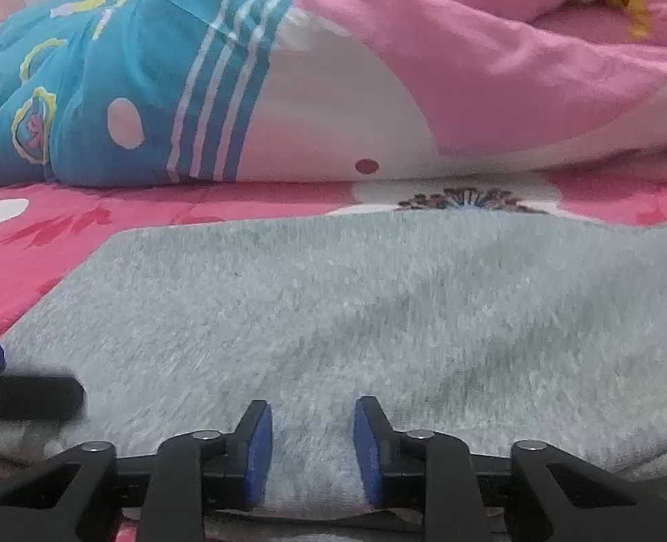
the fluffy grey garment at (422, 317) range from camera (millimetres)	225
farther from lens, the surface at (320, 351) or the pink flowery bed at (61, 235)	pink flowery bed at (61, 235)
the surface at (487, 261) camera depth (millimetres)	258
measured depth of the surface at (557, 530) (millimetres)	60
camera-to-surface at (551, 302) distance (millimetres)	212
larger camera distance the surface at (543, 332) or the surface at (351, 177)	surface at (351, 177)
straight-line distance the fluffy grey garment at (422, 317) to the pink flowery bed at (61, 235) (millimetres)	411
